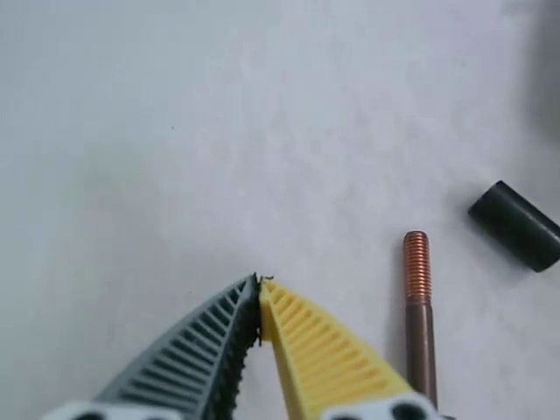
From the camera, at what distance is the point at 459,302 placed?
0.17 metres

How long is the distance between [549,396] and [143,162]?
21.9cm

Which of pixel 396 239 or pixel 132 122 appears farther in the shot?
pixel 132 122

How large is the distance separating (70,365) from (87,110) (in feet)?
0.50

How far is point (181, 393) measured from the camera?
82mm

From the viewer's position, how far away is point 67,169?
0.24 metres

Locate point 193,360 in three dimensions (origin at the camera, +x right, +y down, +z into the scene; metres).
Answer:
(-0.020, 0.034, 0.091)

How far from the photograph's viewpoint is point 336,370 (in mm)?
90

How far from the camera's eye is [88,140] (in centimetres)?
24.3

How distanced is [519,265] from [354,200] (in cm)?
7.5

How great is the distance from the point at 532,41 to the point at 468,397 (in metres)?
0.18

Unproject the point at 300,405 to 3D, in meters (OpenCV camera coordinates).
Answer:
(0.004, 0.040, 0.082)

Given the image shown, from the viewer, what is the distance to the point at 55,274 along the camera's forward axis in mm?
211

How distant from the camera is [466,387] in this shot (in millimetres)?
153

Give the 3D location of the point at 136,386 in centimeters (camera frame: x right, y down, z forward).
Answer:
(-3.1, 3.7, 8.5)

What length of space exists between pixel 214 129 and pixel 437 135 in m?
0.12

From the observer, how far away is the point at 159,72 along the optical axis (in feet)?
0.83

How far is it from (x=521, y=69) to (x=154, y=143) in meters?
0.20

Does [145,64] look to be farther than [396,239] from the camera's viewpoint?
Yes

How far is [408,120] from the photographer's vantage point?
0.666 ft
